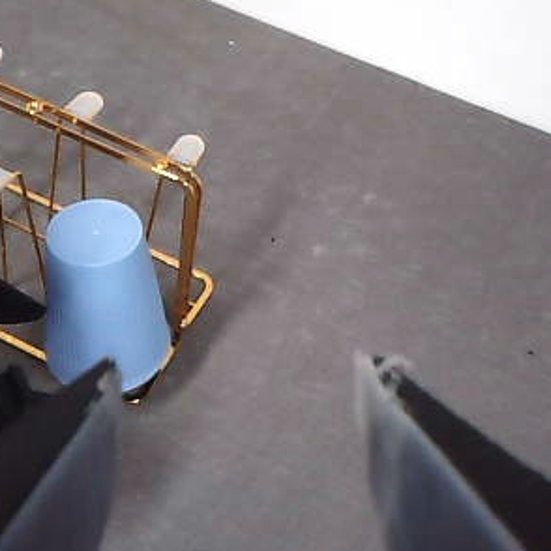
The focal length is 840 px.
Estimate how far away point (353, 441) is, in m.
0.591
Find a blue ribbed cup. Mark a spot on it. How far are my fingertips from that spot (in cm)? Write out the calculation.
Where the fingertips would meet: at (255, 379), depth ≈ 13.4 cm
Blue ribbed cup: at (102, 283), depth ≈ 48.0 cm
Forward = object depth − fingertip depth = 48.0 − 13.4 = 34.6 cm
Right of the fingertips ≈ -8.8 cm
Down from the fingertips ≈ 1.2 cm
Distance = √(forward² + right² + down²) = √(34.6² + (-8.8)² + 1.2²) = 35.7 cm
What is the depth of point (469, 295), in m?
0.697
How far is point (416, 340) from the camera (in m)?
0.658
